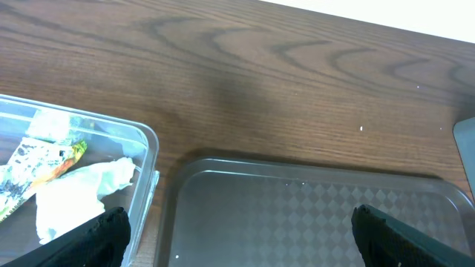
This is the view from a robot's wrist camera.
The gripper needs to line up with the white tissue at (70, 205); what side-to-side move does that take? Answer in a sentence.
Seen from the wrist camera, the white tissue at (70, 205) is offset from the fingertips by 161mm left.
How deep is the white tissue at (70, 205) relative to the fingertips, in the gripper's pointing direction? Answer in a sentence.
The forward offset of the white tissue at (70, 205) from the gripper's fingertips along the approach axis is 103mm.
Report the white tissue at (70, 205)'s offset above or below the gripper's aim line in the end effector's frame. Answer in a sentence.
The gripper's vertical error to the white tissue at (70, 205), expressed in its own frame, is 89mm down.
